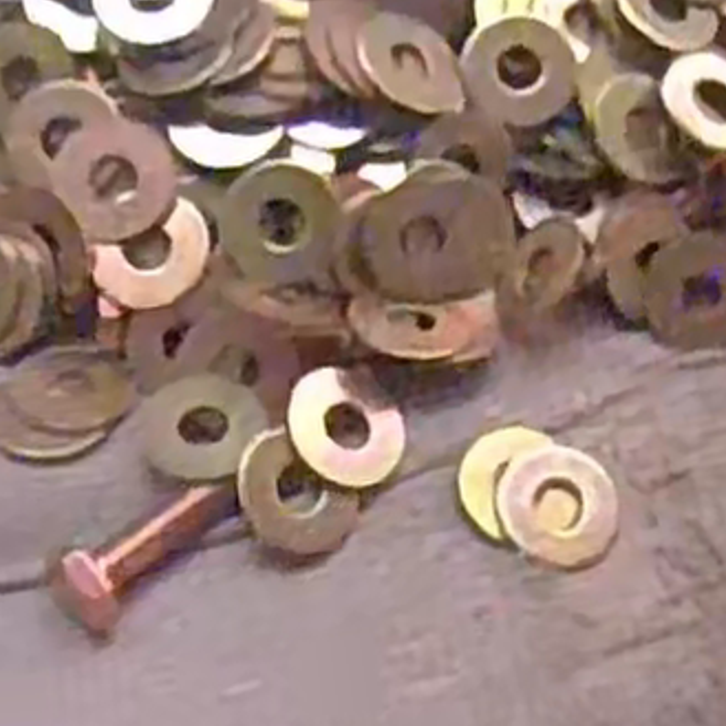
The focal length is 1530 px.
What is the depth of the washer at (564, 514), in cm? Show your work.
Edges: (557, 443), (557, 568)
True size: about 2.1 cm
Apparent size = 568 - 443 = 125 px
Depth = focal length * true size / apparent size = 1530 * 2.1 / 125 = 25.7 cm
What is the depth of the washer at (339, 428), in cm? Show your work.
Edges: (346, 368), (346, 490)
True size: about 2.0 cm
Apparent size = 490 - 368 = 122 px
Depth = focal length * true size / apparent size = 1530 * 2.0 / 122 = 25.1 cm
